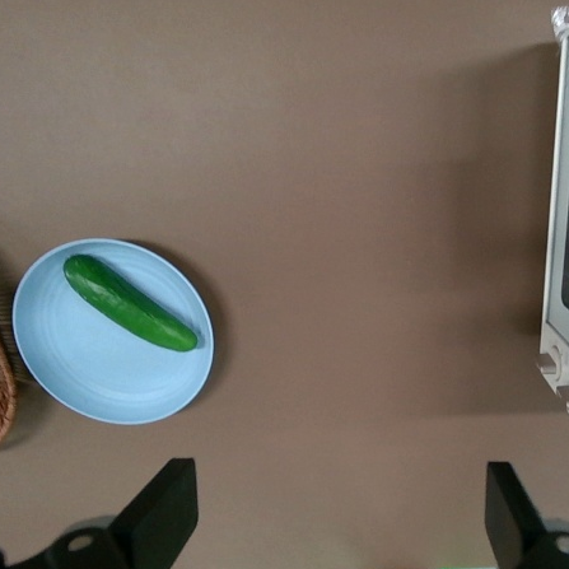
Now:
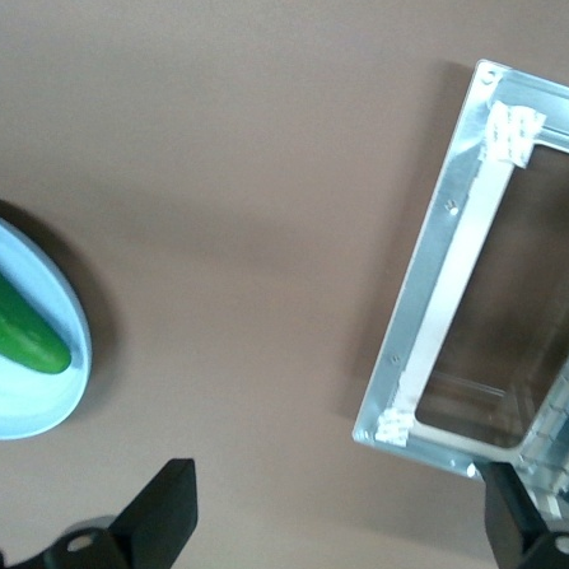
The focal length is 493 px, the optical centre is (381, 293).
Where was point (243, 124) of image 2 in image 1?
[274, 135]
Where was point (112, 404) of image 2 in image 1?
[230, 373]
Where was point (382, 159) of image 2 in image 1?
[365, 128]
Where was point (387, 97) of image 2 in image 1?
[356, 89]
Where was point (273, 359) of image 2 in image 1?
[334, 295]
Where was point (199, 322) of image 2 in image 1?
[277, 284]
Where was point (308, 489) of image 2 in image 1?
[389, 396]
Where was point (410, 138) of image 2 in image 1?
[378, 109]
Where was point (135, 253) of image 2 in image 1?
[224, 247]
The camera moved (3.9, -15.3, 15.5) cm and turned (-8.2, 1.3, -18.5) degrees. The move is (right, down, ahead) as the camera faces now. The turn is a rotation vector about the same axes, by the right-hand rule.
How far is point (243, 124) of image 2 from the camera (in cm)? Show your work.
In image 1: (274, 135)
Lens distortion: small
Without the rotation = (274, 135) rotated by (8.2, -1.3, 18.5) degrees = (327, 23)
Disparity in y = 23 - 124 = -101 px
Pixels from centre = 23 - 293 = -270 px
Depth = (focal length × move down - pixels from centre × move ahead) / disparity = (493 × (-15.3) - (-270) × 15.5) / (-101) = (-7542.9 - (-4185)) / (-101) = -3357.9 / (-101) = 33.2 cm
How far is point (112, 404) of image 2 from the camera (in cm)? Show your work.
In image 1: (230, 373)
Lens distortion: small
Without the rotation = (230, 373) rotated by (8.2, -1.3, 18.5) degrees = (212, 250)
Disparity in y = 250 - 404 = -154 px
Pixels from centre = 250 - 293 = -43 px
Depth = (focal length × move down - pixels from centre × move ahead) / disparity = (493 × (-15.3) - (-43) × 15.5) / (-154) = (-7542.9 - (-666.5)) / (-154) = -6876.4 / (-154) = 44.7 cm
